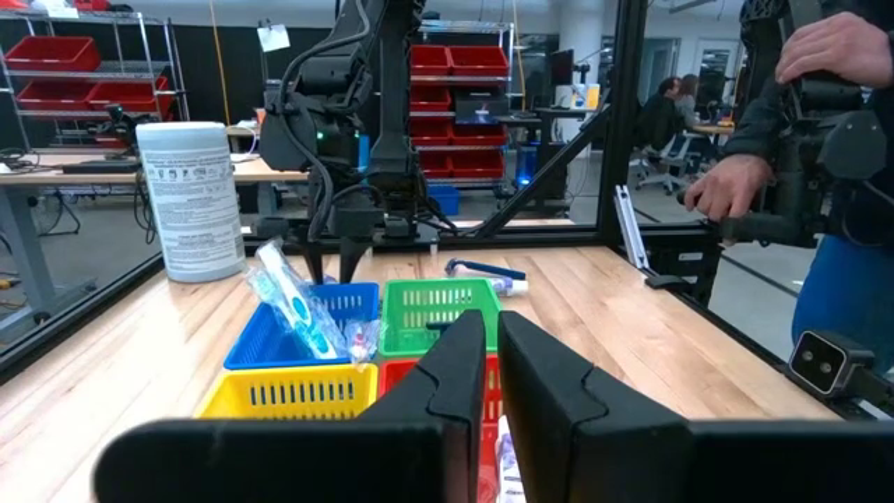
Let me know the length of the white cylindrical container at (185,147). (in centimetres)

20.9 cm

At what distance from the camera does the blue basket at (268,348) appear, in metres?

0.394 m

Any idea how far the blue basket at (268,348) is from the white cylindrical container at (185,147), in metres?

0.337 m

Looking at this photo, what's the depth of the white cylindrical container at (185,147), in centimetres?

57.4 cm

